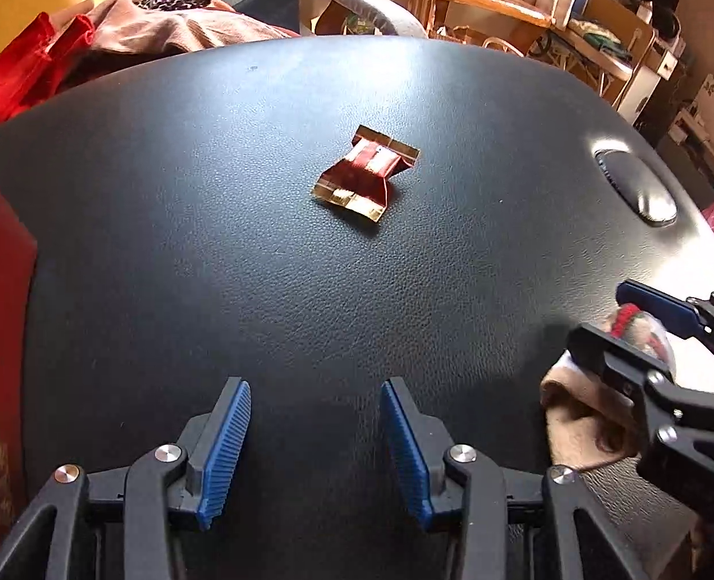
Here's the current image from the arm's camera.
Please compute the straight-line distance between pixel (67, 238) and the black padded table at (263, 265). Straight line: 118 millimeters.
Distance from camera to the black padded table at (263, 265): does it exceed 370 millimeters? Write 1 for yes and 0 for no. 0
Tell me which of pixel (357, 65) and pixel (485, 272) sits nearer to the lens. The closer one is pixel (485, 272).
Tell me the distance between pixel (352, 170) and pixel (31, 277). Best guess: 188 millimeters.
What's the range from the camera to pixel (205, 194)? Roughly 173 millimeters from the viewpoint.
